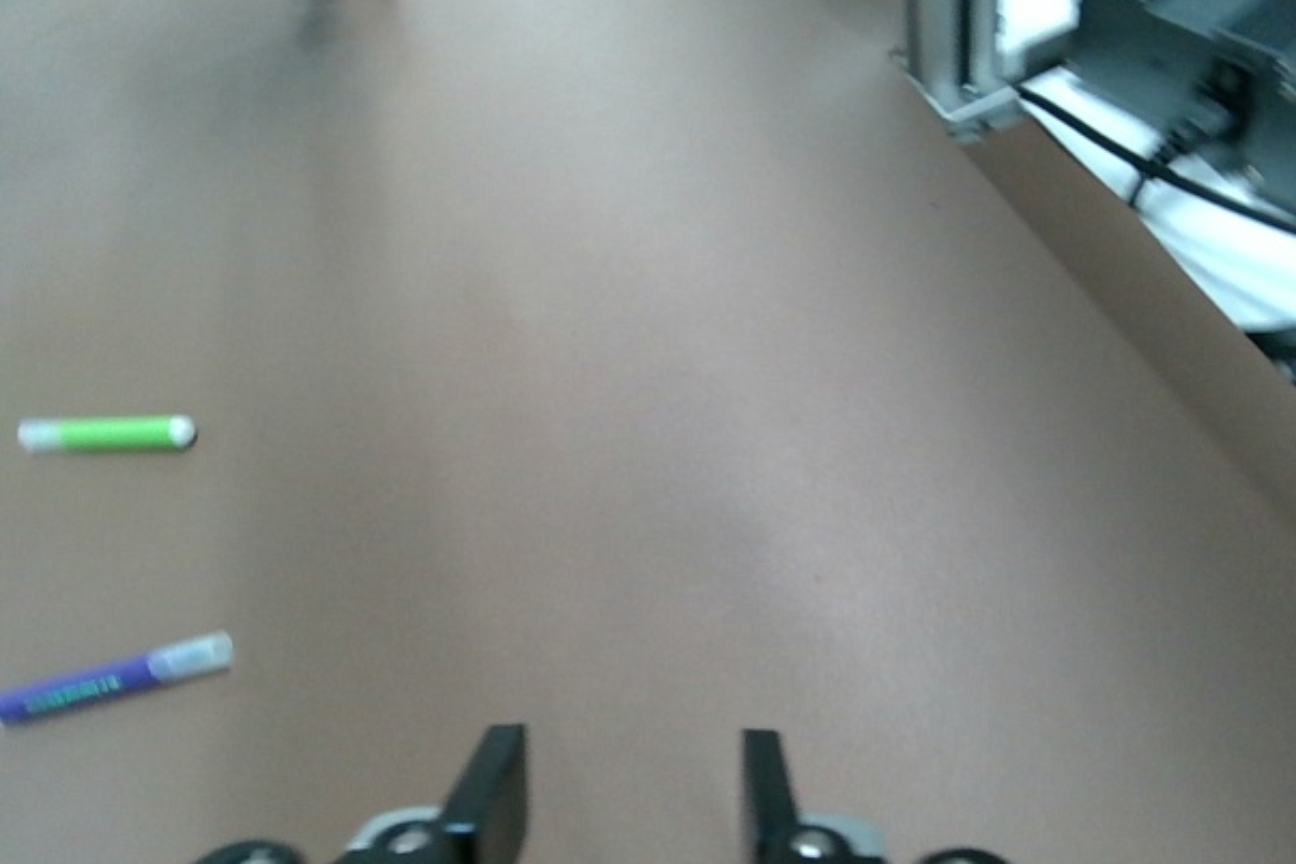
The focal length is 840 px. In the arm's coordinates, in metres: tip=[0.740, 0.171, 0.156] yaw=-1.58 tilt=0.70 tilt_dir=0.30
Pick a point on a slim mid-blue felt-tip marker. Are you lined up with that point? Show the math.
Slim mid-blue felt-tip marker: pixel (179, 663)
Where the gripper would land, going straight down: (772, 861)
Gap right in the image ≈ -0.278 m
Gap up in the image ≈ 0.097 m
Image right, in the arm's axes = (cos(yaw), sin(yaw)) = (cos(-1.58), sin(-1.58)) = (-0.009, -1.000)
Image up, in the arm's axes = (-sin(yaw), cos(yaw)) = (1.000, -0.009)
Move = gap right × image right + gap up × image up = -0.278 × (-0.009, -1.000) + 0.097 × (1.000, -0.009) = (0.100, 0.277) m
New position = tip + move = (0.740, 0.171) + (0.100, 0.277) = (0.840, 0.448) m
Length of the move = √(0.100² + 0.277²) = 0.294 m
Lined up (within 0.02 m)? 0.294 ≥ 0.02, so no
